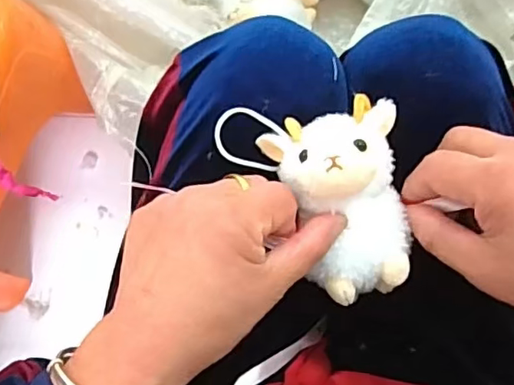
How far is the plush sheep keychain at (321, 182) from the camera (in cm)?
31.6
